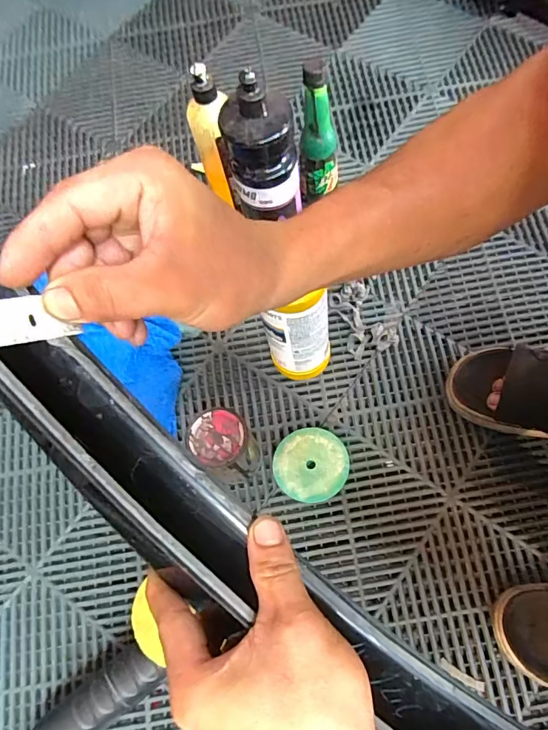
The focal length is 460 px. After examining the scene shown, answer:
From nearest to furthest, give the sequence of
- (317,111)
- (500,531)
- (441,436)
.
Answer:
1. (500,531)
2. (441,436)
3. (317,111)

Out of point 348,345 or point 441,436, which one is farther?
point 348,345

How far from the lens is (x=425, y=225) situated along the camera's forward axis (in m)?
0.295

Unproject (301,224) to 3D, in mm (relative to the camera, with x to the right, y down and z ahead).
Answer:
(20, -72, 269)

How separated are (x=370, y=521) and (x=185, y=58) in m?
0.901

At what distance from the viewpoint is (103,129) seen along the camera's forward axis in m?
0.941

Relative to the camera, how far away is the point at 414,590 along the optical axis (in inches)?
20.39

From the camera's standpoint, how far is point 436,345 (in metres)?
0.663

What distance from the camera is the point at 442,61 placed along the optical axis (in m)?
0.878

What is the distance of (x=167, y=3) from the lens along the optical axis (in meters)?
1.044

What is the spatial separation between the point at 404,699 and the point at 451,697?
0.027m

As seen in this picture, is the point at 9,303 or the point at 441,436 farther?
the point at 441,436

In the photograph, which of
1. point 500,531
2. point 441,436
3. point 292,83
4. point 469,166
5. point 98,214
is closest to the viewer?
point 98,214

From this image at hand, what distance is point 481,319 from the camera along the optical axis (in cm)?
66.1

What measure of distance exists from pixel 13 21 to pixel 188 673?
4.132 ft

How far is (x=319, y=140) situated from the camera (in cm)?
68.7

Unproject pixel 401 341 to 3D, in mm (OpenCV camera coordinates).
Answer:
(196, -23, 663)

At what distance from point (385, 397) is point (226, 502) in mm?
446

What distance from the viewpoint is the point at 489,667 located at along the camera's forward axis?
18.23 inches

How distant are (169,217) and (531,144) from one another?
0.227m

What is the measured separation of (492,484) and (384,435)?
0.514 ft

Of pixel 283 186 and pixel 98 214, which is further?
pixel 283 186

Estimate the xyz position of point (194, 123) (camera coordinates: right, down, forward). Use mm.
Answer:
(-92, -298, 676)
